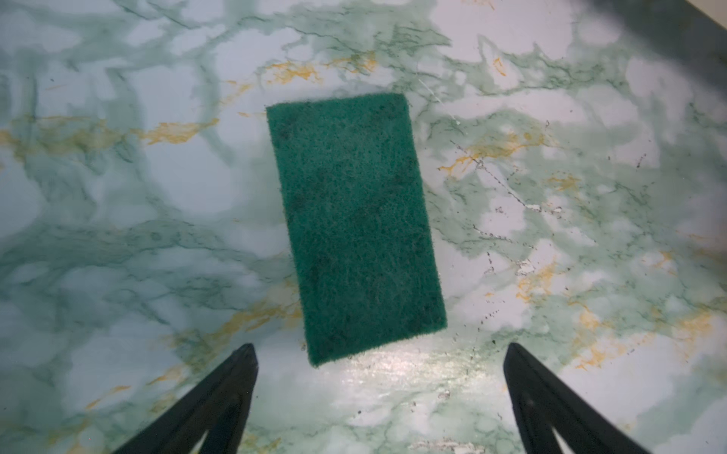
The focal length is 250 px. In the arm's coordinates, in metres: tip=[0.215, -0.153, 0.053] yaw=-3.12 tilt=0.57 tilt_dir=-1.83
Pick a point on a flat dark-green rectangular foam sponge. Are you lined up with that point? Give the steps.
Flat dark-green rectangular foam sponge: at (355, 228)
Spot straight below the gripper: (366, 327)
Error right in the image: about -0.005 m
Error up in the image: about 0.045 m
Image right, in the arm's axes = (cos(yaw), sin(yaw)) = (cos(-3.12), sin(-3.12)) = (-1.000, -0.022)
Image up, in the arm's axes = (-sin(yaw), cos(yaw)) = (0.022, -1.000)
Move = error right * image right + error up * image up = -0.005 * (-1.000, -0.022) + 0.045 * (0.022, -1.000) = (0.006, -0.045) m
Target = tip + move = (0.215, -0.153) + (0.006, -0.045) = (0.221, -0.198) m
Length of the move = sqrt(0.006^2 + (-0.045)^2) = 0.045 m
Lined up (within 0.02 m)? 0.045 >= 0.02, so no
